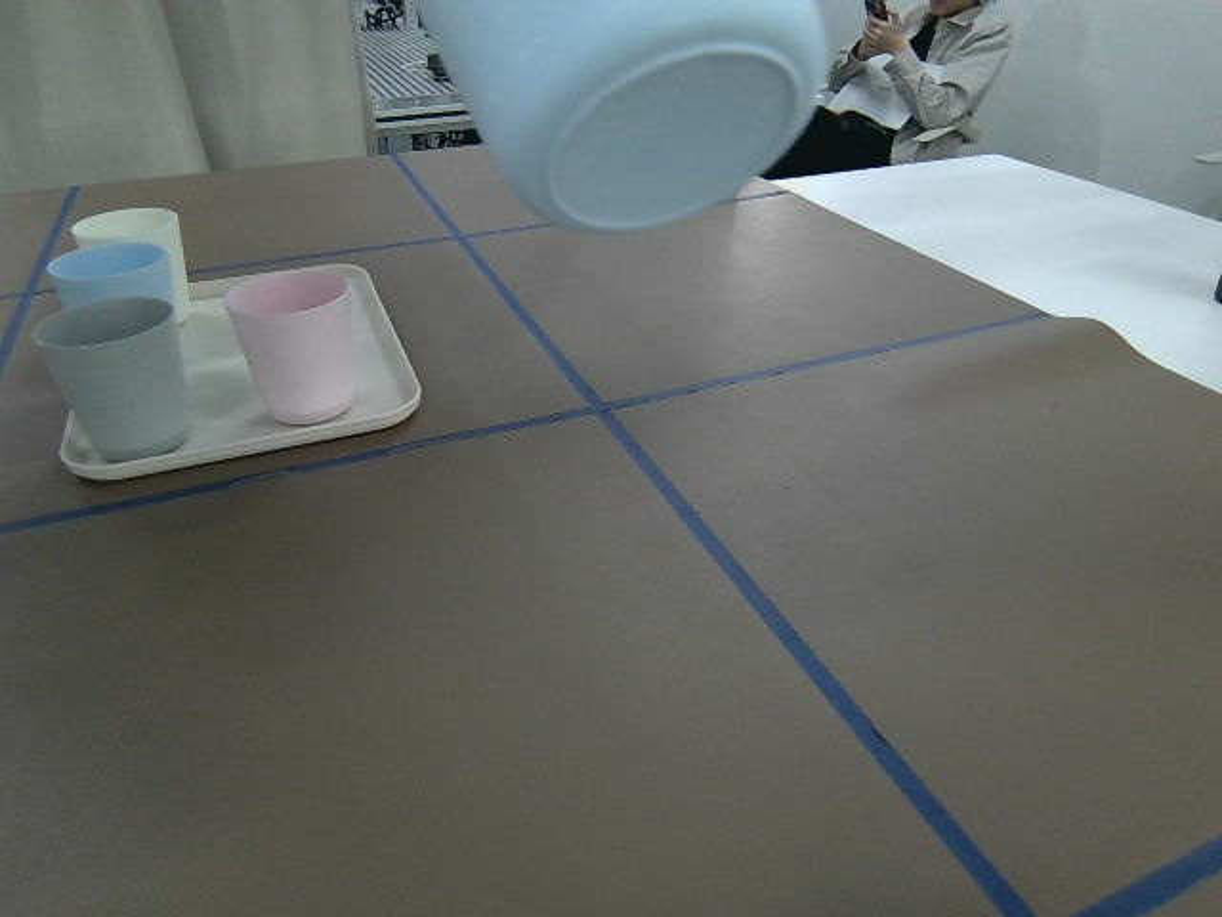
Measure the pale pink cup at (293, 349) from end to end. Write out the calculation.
Actual size ≈ 10.2 cm
Edges: (283, 271), (304, 423)
Size in pixels = sqrt((304 - 283)^2 + (423 - 271)^2) = 153 px
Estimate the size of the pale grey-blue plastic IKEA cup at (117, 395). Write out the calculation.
Actual size ≈ 10.0 cm
Edges: (99, 303), (130, 458)
Size in pixels = sqrt((130 - 99)^2 + (458 - 303)^2) = 158 px
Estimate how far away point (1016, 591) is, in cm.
43.8
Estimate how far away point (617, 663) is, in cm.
40.0
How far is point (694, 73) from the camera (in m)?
0.286
